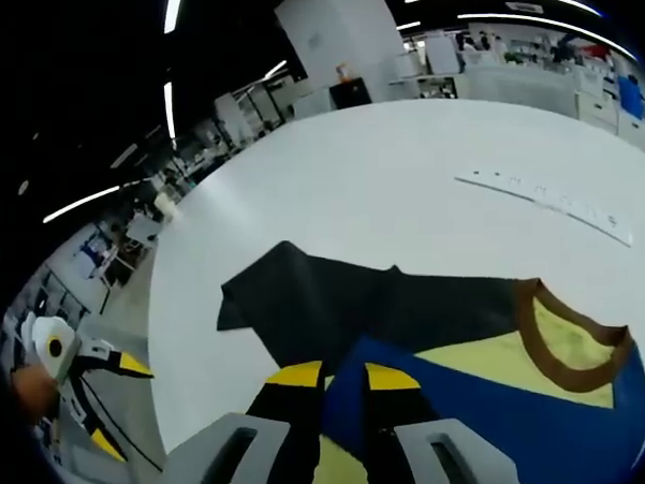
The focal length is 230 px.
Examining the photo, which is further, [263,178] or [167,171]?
[167,171]

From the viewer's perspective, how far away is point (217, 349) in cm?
23.9

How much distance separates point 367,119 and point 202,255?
2.300ft

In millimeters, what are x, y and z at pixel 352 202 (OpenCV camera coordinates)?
(46, -62, 346)

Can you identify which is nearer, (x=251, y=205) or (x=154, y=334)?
(x=154, y=334)

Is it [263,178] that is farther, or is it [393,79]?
[393,79]

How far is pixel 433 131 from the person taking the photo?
1.475 ft

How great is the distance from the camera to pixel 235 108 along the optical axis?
445.6cm

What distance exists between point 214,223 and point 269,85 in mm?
5187

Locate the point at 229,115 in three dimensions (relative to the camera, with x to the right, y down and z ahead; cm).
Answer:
(-224.3, -303.1, 448.3)

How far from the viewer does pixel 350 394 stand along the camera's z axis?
0.141 m

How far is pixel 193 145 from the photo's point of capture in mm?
4410

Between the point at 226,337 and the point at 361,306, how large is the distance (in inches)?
6.77

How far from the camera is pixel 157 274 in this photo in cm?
54.9

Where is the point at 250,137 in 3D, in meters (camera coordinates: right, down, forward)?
(-1.732, -2.496, 4.846)

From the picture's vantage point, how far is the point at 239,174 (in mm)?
907

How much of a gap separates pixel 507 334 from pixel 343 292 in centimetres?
15.8

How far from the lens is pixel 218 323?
10.66 inches

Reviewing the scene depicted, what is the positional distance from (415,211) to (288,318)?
0.654ft

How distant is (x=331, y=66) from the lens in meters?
2.213

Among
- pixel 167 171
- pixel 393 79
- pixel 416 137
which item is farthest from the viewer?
pixel 167 171

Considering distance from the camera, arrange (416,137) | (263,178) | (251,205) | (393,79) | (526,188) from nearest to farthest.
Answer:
(526,188)
(416,137)
(251,205)
(263,178)
(393,79)

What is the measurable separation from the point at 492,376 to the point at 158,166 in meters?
5.938
